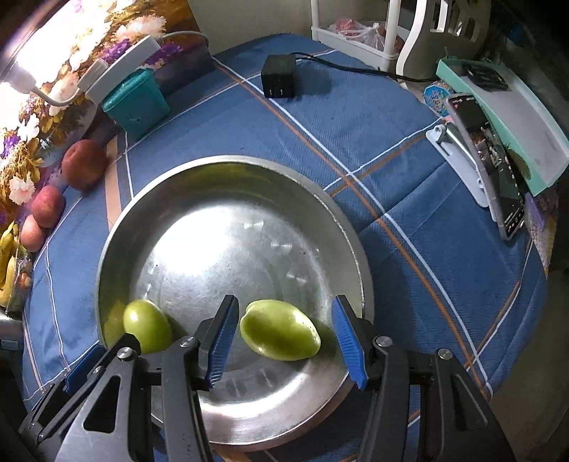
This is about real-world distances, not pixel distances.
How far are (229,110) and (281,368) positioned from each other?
11.10 inches

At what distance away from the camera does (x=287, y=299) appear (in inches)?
6.35

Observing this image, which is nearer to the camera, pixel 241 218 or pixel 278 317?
pixel 278 317

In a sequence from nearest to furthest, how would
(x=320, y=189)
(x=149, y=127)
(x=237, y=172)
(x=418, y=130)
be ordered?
(x=320, y=189), (x=237, y=172), (x=418, y=130), (x=149, y=127)

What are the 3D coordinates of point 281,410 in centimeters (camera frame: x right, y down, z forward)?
(-0.2, 12.2, 12.6)

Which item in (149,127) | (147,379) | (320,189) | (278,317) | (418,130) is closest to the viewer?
(147,379)

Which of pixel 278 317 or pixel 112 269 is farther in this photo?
pixel 112 269

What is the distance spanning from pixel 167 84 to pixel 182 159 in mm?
193

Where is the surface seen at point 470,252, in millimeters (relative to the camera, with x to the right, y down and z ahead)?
(179, 8, 152)

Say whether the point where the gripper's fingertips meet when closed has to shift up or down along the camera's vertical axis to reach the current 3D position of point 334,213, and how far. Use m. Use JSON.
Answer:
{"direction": "up", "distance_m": 0.057}

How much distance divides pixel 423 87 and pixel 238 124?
295 millimetres

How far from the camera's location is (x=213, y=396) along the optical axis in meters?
0.142

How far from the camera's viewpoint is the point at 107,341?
0.134 meters

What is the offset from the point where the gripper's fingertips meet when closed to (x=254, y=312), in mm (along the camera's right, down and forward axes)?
(-19, 6, 1)

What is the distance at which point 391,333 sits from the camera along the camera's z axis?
0.472 feet

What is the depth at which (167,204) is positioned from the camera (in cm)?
18.1

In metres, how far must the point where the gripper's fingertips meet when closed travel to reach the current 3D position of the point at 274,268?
0.045

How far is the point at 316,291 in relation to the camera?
15.9 centimetres

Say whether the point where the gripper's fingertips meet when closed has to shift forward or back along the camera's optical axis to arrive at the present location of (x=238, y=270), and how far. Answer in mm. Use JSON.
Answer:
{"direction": "forward", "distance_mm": 43}

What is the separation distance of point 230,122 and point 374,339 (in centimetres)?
25.2

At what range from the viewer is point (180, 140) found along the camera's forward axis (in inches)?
8.74

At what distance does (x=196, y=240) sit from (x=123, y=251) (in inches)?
3.05

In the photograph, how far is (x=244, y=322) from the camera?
130 millimetres

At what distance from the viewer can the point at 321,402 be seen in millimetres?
112

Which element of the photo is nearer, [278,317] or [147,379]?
[147,379]

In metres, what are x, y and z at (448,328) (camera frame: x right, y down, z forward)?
(0.141, 0.072, 0.137)

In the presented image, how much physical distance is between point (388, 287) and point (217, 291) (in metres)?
0.137
